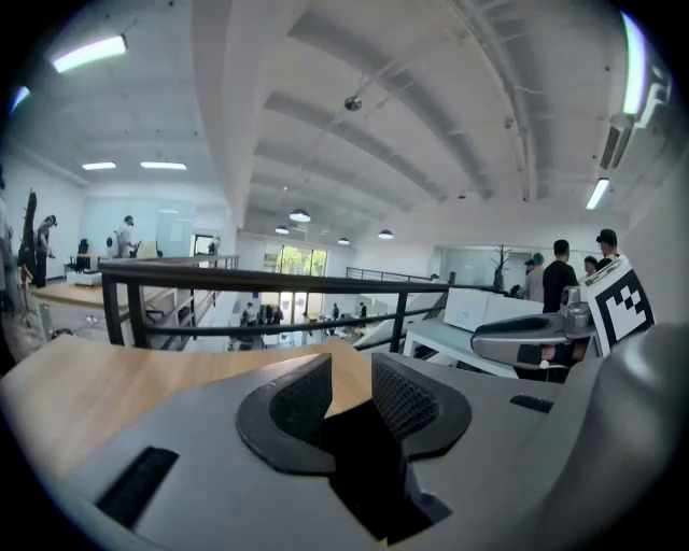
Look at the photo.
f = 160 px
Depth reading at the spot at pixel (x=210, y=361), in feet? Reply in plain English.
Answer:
Looks like 1.2 feet.
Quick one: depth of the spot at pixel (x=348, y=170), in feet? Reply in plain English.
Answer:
Depth: 13.6 feet.
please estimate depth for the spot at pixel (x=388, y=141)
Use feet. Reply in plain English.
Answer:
The camera is 9.4 feet from the spot at pixel (x=388, y=141).
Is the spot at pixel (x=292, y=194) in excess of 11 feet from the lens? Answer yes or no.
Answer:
Yes.
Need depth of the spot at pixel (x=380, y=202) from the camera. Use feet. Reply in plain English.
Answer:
Maybe 18.6 feet.
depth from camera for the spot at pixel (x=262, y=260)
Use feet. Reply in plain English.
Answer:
19.5 feet.
